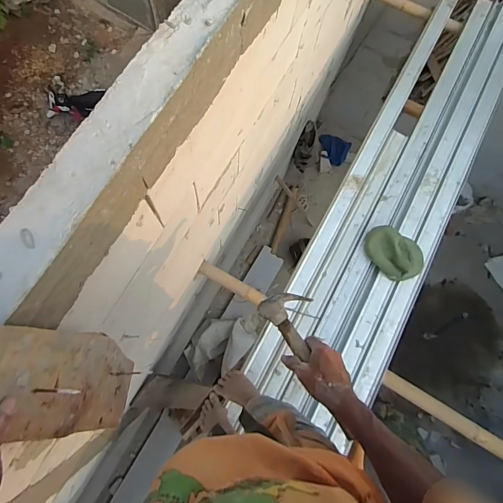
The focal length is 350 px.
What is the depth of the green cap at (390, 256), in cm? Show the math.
Endpoints: (372, 228), (415, 276)
True span: about 26.0 cm
Apparent span = sqrt((415 - 372)^2 + (276 - 228)^2) = 64 px
Distance from the camera = focal length * true span / apparent span = 350 * 26.0 / 64 = 142.2 cm
